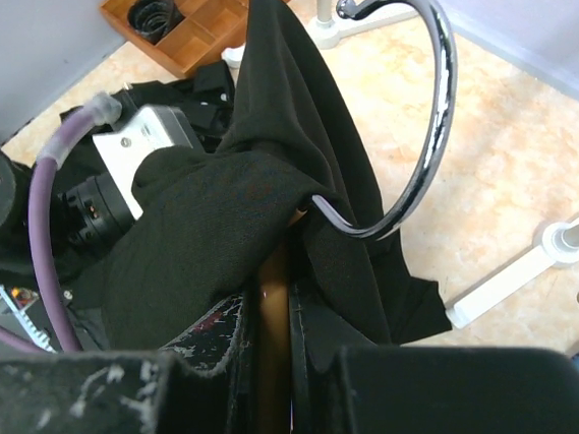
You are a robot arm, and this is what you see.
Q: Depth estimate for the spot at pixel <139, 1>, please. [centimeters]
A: 71.0 centimetres
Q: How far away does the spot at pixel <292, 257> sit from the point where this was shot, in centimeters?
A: 12.2 centimetres
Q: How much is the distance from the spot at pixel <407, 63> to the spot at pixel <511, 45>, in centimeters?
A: 17.5 centimetres
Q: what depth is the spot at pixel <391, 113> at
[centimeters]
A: 65.1 centimetres
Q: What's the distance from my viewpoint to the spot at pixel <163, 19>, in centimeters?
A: 71.1 centimetres
